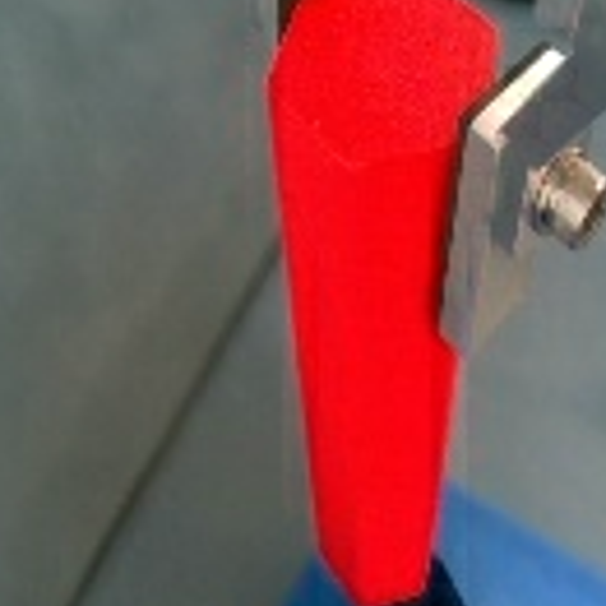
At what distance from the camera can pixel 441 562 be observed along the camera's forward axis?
268mm

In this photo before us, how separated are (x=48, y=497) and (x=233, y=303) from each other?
126mm

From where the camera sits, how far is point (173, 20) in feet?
1.32

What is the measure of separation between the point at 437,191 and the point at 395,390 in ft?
0.14

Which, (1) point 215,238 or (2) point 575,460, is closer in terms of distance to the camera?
(2) point 575,460

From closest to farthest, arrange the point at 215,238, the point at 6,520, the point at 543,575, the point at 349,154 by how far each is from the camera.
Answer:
1. the point at 349,154
2. the point at 543,575
3. the point at 6,520
4. the point at 215,238

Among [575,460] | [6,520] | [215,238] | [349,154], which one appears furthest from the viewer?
[215,238]

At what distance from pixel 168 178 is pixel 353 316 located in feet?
0.87

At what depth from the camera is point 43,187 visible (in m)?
0.34

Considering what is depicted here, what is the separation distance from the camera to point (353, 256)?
4.94 inches

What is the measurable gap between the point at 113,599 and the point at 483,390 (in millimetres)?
195

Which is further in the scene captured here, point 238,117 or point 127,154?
point 238,117

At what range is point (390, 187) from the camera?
11.7 cm

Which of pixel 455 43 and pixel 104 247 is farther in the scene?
pixel 104 247

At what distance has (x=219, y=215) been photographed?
15.80 inches

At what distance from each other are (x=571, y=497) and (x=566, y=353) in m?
0.07

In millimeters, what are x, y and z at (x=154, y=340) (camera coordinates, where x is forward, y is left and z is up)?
(367, 74, -14)

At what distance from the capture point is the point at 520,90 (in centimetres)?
10.5

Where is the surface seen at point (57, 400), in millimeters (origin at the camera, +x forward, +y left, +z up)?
(332, 111, -33)

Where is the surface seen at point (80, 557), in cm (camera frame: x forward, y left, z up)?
(32.7, 10.0, -8.7)

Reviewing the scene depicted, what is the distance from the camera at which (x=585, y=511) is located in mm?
327

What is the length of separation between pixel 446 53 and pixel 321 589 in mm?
181

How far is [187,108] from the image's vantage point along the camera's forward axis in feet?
1.31
